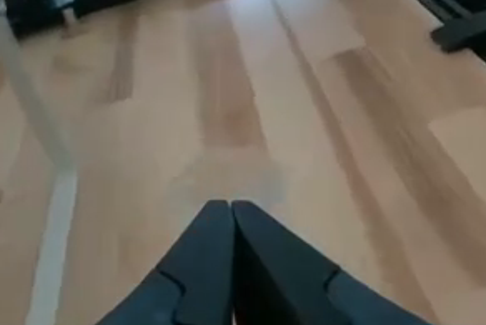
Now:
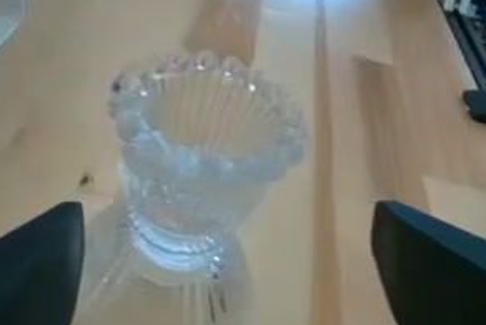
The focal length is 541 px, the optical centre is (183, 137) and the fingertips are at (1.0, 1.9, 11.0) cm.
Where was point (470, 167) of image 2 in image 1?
[459, 92]
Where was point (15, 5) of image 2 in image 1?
[68, 162]
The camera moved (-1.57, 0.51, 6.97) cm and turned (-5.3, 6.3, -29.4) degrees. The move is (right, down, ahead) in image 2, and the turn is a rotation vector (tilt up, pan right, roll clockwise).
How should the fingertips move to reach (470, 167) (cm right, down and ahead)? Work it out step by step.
Match in image 1: (459, 92)
Lens distortion: small
With the camera's turn undone = (459, 92) rotated by (5.3, -6.3, 29.4) degrees = (390, 167)
Disparity in x = 390 - 470 = -80 px
Pixels from centre = 390 - 183 = 207 px
Depth = (focal length * move right - pixels from centre * move ahead) / disparity = (541 * (-1.57) - 207 * 6.97) / (-80) = (-849.37 - 1442.79) / (-80) = -2292.16 / (-80) = 28.7 cm
Right of the camera = (x - centre x) * depth / focal length = (470 - 183) * 28.7 / 541 = 15.2 cm
Down from the camera = (y - centre y) * depth / focal length = (167 - 137) * 28.7 / 541 = 1.6 cm
From the fingertips = (right, down, depth) - fingertips = (15.2, 1.6, 28.7) - (1.0, 1.9, 11.0) = (14.2, -0.3, 17.7) cm
Between the fingers? no
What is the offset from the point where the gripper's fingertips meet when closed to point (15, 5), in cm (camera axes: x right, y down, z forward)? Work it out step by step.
Match in image 1: (68, 162)
Lens distortion: small
With the camera's turn undone = (68, 162) rotated by (5.3, -6.3, 29.4) degrees = (21, 37)
Disparity in y = 37 - 5 = 32 px
Pixels from centre = 37 - 137 = -100 px
Depth = (focal length * move down - pixels from centre * move ahead) / disparity = (541 * 0.51 - (-100) * 6.97) / 32 = (275.91 - (-697)) / 32 = 972.91 / 32 = 30.4 cm
Right of the camera = (x - centre x) * depth / focal length = (15 - 183) * 30.4 / 541 = -9.4 cm
Down from the camera = (y - centre y) * depth / focal length = (5 - 137) * 30.4 / 541 = -7.4 cm
From the fingertips = (right, down, depth) - fingertips = (-9.4, -7.4, 30.4) - (1.0, 1.9, 11.0) = (-10.4, -9.3, 19.4) cm
Between the fingers? no
